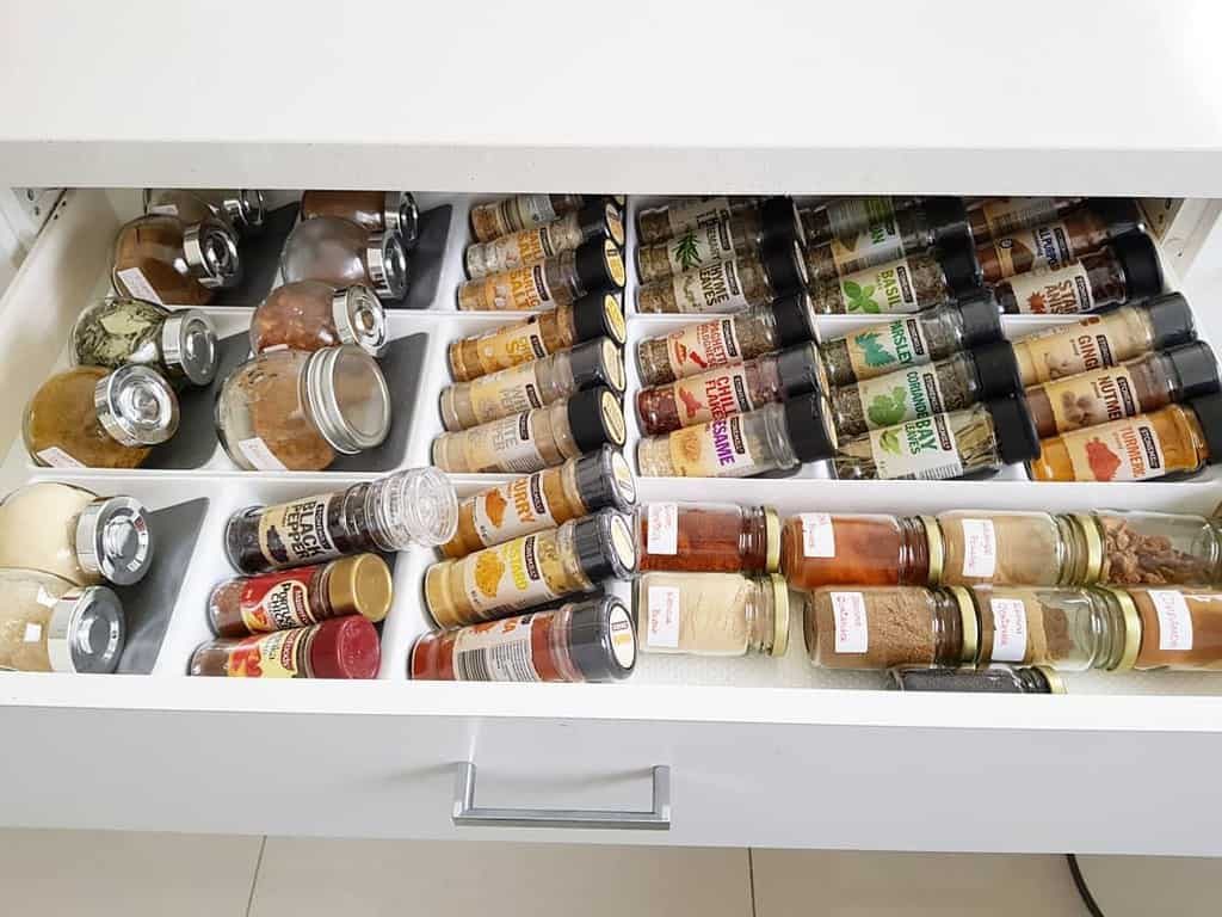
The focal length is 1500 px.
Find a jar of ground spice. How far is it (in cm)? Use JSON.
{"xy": [302, 408], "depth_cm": 87.5}
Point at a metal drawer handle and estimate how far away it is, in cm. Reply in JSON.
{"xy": [559, 816], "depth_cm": 78.1}
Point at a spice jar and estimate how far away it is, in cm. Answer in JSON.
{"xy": [345, 522], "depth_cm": 85.3}
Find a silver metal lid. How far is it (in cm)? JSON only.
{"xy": [115, 540], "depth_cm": 82.9}
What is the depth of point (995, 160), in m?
0.797
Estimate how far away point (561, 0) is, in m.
0.861
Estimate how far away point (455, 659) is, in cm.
82.3
